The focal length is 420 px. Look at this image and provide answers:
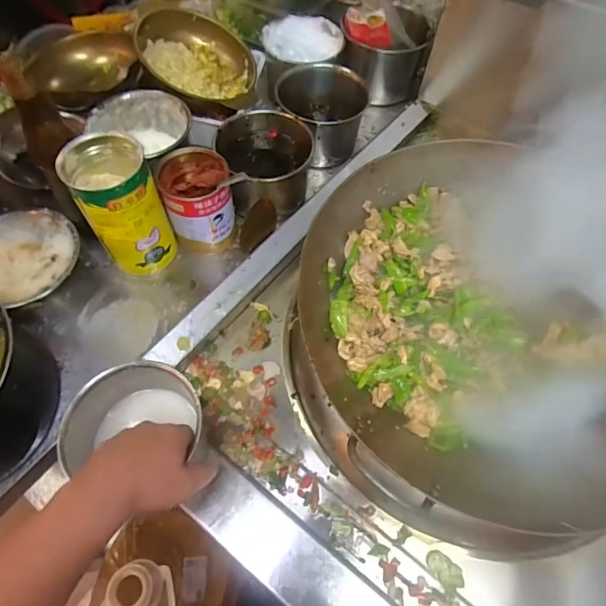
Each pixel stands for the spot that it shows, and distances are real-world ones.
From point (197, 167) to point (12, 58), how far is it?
0.787ft

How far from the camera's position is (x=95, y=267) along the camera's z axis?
65.7 centimetres

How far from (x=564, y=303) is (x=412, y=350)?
18.8 cm

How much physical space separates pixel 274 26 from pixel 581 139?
55.2cm

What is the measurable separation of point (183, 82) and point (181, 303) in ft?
1.281

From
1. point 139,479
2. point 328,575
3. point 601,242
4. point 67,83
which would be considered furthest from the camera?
point 67,83

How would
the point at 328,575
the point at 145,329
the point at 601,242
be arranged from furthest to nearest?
the point at 145,329 > the point at 601,242 > the point at 328,575

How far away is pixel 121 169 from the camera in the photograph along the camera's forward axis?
0.584 metres

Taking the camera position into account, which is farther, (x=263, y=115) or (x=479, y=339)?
(x=263, y=115)

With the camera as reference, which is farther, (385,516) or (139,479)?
(385,516)

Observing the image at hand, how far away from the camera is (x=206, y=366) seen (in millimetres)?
619

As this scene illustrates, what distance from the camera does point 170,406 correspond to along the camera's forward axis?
0.491m

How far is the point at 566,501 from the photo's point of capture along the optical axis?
0.414m

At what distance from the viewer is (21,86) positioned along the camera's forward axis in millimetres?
453

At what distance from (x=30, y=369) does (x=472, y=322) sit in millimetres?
585

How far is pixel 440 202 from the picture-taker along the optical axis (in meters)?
0.619

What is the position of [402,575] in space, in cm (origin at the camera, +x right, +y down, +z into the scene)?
(11.8, 32.2, 50.1)

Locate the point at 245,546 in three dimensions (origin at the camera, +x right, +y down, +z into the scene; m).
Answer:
(-0.064, 0.270, 0.470)

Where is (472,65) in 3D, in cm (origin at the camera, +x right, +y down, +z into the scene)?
(34.6, -48.7, 86.8)

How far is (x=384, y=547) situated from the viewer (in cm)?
51.7

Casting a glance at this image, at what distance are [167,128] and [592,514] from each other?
0.779 m

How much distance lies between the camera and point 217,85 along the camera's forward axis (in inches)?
29.69

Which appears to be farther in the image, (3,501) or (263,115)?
(263,115)
